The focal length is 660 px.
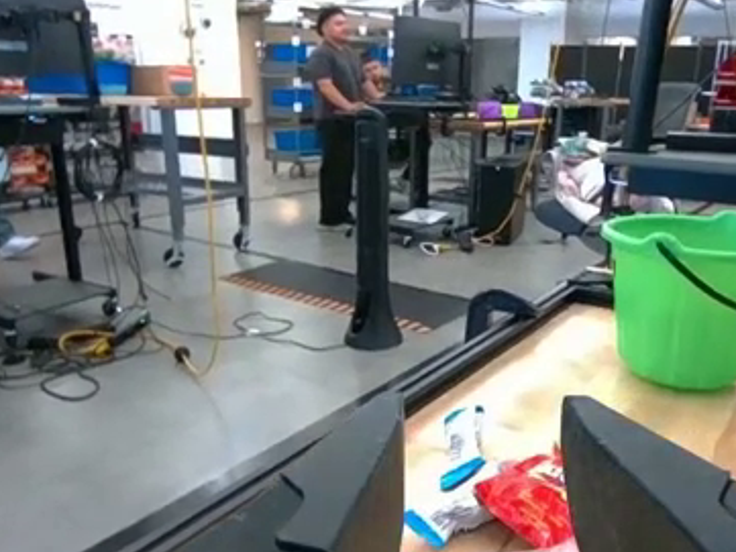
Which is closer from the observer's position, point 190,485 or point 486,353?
point 486,353

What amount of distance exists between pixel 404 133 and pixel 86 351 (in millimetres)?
2864

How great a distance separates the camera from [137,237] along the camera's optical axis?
445.6 cm

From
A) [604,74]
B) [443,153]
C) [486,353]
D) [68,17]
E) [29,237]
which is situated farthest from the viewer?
[443,153]

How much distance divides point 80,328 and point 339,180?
2258mm

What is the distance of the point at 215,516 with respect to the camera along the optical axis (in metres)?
0.378

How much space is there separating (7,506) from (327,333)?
1.539 metres

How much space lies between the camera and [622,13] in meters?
5.402

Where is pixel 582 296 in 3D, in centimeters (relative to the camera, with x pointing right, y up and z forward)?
(26.4, -2.5, 79.3)

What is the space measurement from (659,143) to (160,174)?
415.0cm

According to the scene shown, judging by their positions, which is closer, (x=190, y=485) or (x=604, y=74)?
(x=190, y=485)

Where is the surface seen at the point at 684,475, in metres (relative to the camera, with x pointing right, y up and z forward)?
(0.036, -0.023, 0.072)

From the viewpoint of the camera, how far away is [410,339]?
3.004 meters

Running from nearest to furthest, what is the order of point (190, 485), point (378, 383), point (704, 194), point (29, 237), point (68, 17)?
point (704, 194), point (190, 485), point (378, 383), point (68, 17), point (29, 237)

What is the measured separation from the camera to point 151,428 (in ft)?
7.400

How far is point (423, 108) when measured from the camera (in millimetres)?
4535

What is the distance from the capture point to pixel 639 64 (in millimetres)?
1101

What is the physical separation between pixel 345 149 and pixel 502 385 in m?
4.224

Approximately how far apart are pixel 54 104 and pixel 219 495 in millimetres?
3031

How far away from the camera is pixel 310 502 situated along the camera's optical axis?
0.069 m

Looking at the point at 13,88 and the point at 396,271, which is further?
the point at 396,271

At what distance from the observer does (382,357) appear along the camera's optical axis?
284.2cm

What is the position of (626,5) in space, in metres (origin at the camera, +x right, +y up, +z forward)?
(2.151, 2.246, 5.389)
